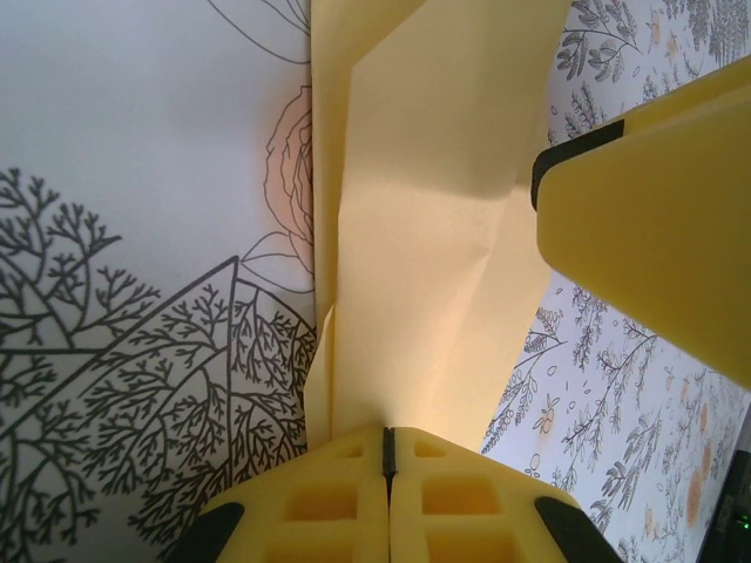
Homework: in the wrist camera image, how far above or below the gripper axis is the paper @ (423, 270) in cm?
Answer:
3.1 up
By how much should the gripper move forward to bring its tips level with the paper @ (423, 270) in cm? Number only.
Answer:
2.1
